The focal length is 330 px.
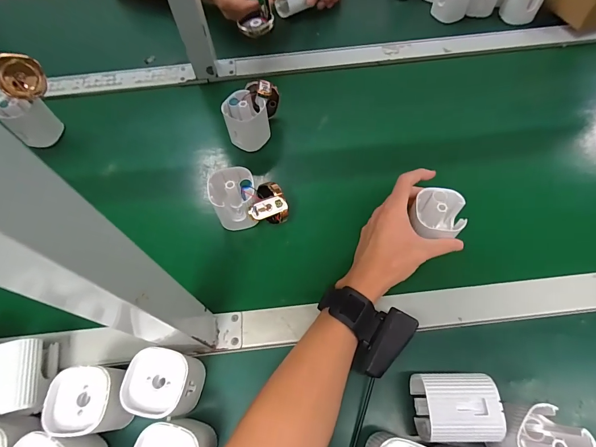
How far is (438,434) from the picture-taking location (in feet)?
0.91

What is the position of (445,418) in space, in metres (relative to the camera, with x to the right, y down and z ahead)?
(0.124, 0.164, 0.281)

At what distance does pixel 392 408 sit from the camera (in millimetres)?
350

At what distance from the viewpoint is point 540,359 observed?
35.4 cm

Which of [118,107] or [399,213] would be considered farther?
[118,107]

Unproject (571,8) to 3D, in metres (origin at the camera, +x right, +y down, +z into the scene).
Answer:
(0.470, -0.370, 0.575)

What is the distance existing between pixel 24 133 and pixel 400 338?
59.7 cm

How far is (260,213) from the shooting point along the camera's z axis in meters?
0.38

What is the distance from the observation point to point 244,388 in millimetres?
350

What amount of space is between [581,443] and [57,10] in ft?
4.64

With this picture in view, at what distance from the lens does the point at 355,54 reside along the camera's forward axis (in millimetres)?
588

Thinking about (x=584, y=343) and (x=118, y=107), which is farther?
(x=118, y=107)

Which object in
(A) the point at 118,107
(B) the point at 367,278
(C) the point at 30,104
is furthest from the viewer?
(A) the point at 118,107

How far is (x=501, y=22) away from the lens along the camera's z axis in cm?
62.2

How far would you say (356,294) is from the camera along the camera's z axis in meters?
0.34

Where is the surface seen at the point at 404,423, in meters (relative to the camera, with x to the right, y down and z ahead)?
(0.110, 0.206, 0.345)

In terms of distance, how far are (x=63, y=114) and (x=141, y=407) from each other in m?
0.48

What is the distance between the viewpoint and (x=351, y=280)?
0.35 m

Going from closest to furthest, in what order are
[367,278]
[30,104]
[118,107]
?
[367,278] → [30,104] → [118,107]

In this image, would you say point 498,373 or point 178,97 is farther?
point 178,97

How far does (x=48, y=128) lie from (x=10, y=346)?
1.117 ft

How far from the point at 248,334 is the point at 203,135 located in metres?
0.42

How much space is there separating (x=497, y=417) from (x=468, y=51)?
571mm
